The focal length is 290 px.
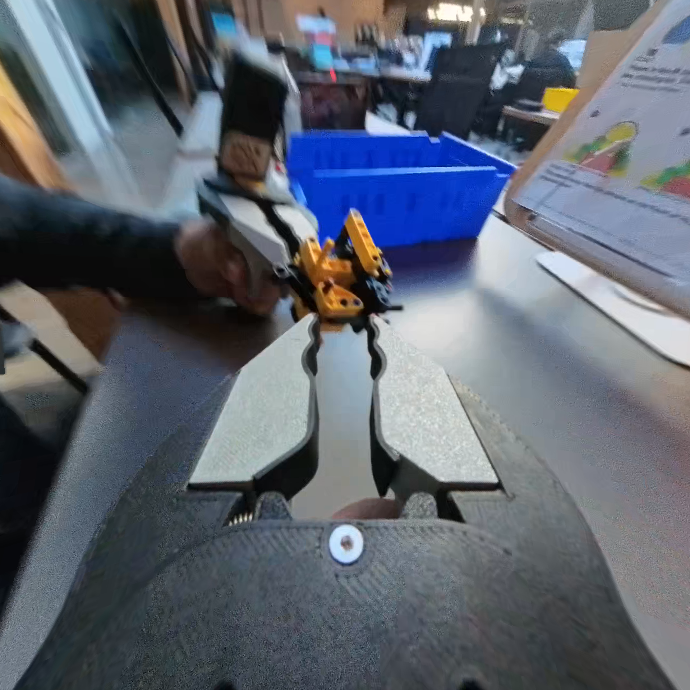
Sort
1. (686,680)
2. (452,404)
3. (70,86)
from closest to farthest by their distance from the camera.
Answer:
(452,404) < (686,680) < (70,86)

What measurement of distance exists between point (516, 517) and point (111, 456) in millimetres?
248

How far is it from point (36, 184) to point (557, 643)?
1.147 metres

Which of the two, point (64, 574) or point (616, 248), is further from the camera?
point (616, 248)

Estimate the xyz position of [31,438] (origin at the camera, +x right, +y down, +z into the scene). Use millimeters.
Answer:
(-343, 103, 317)

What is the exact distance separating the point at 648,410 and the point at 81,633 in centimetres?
35.3

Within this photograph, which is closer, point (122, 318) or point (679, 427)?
point (679, 427)

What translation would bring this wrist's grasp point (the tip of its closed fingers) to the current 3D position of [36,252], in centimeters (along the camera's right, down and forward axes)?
(-30.4, -7.7, 13.3)

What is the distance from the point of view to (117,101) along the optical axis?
4453 mm

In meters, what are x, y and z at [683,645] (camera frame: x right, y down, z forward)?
(0.166, 0.147, 0.142)

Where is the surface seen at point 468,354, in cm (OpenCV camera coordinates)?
(12.0, 0.9, 28.2)

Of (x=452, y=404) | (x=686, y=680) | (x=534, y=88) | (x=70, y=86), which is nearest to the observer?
(x=452, y=404)

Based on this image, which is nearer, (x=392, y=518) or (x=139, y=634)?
(x=139, y=634)

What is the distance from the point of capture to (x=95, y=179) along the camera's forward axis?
2780mm

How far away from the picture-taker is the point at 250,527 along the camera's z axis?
52 millimetres

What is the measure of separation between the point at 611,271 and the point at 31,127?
1.280 metres

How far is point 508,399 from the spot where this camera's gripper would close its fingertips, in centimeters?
17.7

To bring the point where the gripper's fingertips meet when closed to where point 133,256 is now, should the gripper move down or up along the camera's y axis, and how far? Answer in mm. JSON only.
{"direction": "up", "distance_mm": 76}

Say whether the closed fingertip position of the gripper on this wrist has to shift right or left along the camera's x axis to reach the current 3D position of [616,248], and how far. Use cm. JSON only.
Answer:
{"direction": "right", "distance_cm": 25.9}

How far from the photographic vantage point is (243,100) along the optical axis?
0.216 meters

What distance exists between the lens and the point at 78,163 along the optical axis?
10.162 feet

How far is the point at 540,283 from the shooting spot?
1.236ft

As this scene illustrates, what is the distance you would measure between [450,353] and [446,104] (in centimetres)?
167.0

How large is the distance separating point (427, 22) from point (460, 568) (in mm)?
7149

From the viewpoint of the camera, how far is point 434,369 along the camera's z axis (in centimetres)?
9.8

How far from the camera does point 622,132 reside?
0.948 ft

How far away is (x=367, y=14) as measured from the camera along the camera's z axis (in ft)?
16.136
